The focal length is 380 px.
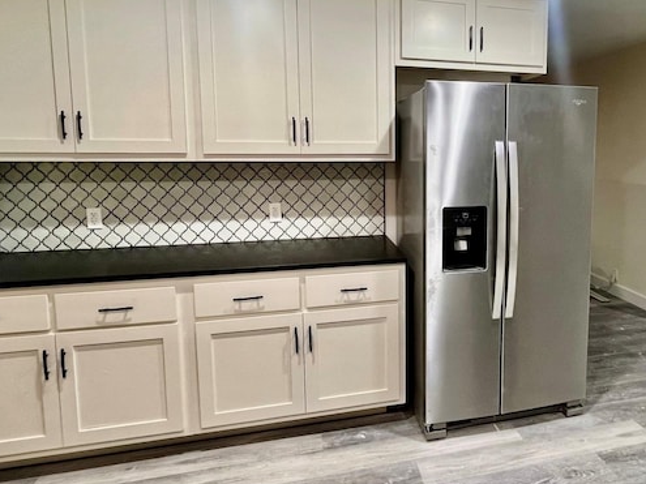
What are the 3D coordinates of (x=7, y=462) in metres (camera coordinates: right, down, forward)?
(-1.44, 1.00, 1.70)

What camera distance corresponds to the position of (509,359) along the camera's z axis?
2.06 metres

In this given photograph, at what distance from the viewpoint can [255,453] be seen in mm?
1918

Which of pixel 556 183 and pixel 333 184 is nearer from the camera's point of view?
pixel 556 183

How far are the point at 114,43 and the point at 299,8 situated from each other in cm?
91

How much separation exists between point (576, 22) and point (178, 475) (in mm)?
3695

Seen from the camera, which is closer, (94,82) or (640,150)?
(94,82)

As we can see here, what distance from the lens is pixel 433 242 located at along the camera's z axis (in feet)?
6.10

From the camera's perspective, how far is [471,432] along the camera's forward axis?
6.93 ft

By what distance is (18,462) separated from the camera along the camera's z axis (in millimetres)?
1744

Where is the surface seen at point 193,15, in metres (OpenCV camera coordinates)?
(-0.62, -1.09, 1.74)

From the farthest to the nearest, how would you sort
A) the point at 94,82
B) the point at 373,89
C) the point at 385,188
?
the point at 385,188, the point at 373,89, the point at 94,82

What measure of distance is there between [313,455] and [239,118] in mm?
1692

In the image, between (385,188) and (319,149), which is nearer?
(319,149)

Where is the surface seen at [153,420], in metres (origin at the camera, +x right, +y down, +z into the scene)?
(-0.79, 0.82, 1.77)

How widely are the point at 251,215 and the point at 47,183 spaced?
112cm

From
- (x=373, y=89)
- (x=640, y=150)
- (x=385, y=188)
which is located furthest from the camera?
(x=640, y=150)

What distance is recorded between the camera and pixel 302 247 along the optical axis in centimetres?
220

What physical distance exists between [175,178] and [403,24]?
1.51 meters

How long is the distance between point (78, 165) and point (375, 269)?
1.70 meters

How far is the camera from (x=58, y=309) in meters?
1.57

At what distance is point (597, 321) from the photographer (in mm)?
3460

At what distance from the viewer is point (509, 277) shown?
6.40 feet
